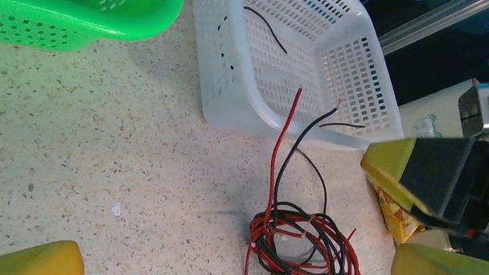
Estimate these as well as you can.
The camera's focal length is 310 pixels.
The lateral offset of the white basket at x=232, y=73 from the gripper fingertips is 0.4 centimeters to the left.
Expressed in the hand's own frame, the displacement to the green basket at x=96, y=18 is 7.8 centimeters to the left, 5.7 centimeters up and 11.6 centimeters forward.
Looking through the wrist camera, the vertical separation between the gripper's forward line and the white basket at x=232, y=73 is 0.8 centimeters up.
The approach-axis offset between the TCP and the white basket at x=232, y=73 is 19.0 centimeters.
